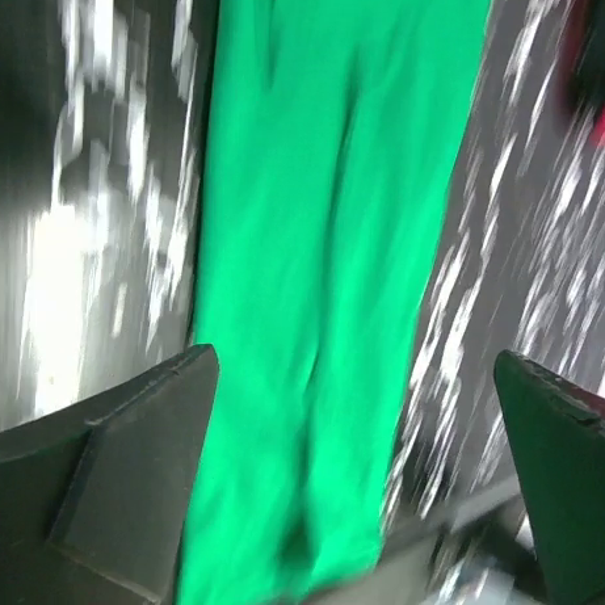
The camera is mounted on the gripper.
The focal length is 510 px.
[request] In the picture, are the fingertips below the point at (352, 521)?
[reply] No.
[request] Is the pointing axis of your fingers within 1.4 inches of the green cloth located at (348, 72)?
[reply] Yes.
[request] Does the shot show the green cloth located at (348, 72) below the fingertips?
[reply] No.
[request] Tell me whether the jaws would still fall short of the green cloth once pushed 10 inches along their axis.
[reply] No.
